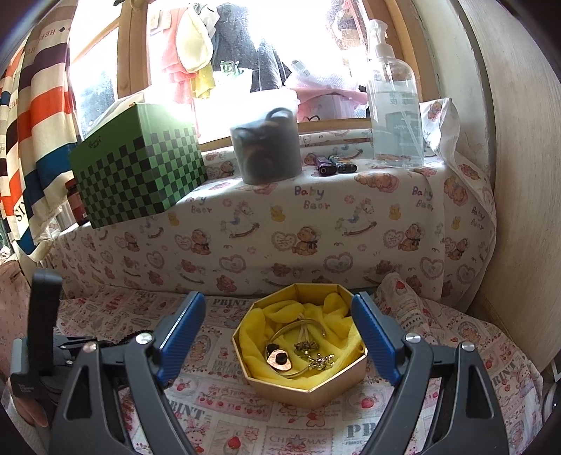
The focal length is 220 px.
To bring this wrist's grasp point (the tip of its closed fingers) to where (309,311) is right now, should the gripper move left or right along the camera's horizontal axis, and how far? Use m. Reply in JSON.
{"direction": "right", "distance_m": 0.030}

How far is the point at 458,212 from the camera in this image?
20.0 cm

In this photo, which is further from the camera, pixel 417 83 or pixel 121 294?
pixel 121 294

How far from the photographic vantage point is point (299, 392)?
11.8cm

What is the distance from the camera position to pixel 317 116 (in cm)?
34.9

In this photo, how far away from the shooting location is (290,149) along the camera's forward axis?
0.23 m

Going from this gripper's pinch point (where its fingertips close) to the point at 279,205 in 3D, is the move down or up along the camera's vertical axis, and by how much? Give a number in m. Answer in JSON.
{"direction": "up", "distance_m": 0.070}

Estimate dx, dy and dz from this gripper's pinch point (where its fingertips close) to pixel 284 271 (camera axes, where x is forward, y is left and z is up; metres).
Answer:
(0.137, -0.005, -0.007)

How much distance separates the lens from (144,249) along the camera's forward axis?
0.922ft

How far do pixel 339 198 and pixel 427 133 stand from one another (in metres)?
0.17

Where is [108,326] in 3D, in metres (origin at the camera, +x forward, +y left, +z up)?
(0.234, 0.267, -0.142)

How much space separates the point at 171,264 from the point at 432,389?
0.35 m

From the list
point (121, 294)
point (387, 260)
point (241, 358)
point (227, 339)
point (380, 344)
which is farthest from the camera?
point (121, 294)

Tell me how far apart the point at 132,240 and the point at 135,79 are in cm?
36.4

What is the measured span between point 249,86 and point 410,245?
27.59 inches

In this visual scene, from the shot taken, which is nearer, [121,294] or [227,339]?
[227,339]

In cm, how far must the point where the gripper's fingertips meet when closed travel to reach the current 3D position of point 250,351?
7.7

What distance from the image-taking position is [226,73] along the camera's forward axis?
552 millimetres

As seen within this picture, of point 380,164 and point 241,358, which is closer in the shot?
point 241,358

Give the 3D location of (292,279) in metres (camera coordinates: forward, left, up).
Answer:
(0.272, -0.017, -0.056)

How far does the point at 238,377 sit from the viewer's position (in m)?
0.17

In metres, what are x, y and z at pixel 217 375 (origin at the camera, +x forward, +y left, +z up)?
(0.175, 0.061, -0.138)

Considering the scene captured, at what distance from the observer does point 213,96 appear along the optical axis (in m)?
0.58

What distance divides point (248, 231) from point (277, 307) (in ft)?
0.30

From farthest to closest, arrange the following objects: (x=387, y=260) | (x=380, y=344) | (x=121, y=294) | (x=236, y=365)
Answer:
(x=121, y=294)
(x=387, y=260)
(x=236, y=365)
(x=380, y=344)

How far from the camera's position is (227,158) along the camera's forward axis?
0.32 m

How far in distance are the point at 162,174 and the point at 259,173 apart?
0.11 m
